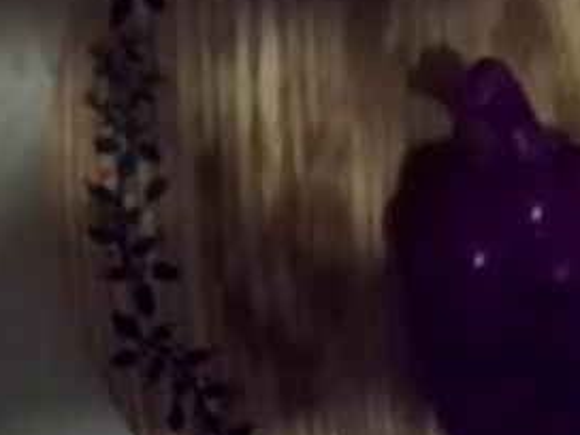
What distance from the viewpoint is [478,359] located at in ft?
0.744

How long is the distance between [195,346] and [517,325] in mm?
107

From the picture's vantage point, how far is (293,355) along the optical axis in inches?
10.54

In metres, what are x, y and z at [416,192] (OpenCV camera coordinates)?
(0.039, -0.008, 0.255)

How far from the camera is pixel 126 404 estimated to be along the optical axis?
273mm

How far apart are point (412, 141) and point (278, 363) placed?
8.4 centimetres

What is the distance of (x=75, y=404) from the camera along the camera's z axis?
11.08 inches

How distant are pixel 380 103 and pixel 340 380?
0.090m

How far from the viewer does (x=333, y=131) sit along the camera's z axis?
258 mm

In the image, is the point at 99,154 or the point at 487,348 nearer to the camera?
the point at 487,348

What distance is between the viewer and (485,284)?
22.2cm

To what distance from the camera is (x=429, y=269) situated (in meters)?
0.230

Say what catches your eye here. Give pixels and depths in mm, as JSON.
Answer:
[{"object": "grapes", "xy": [542, 331], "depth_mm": 222}]

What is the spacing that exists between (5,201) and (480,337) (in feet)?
0.539

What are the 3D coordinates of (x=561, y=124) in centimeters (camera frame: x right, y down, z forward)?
(8.5, -3.0, 24.9)

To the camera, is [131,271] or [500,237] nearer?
[500,237]

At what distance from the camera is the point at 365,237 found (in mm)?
260
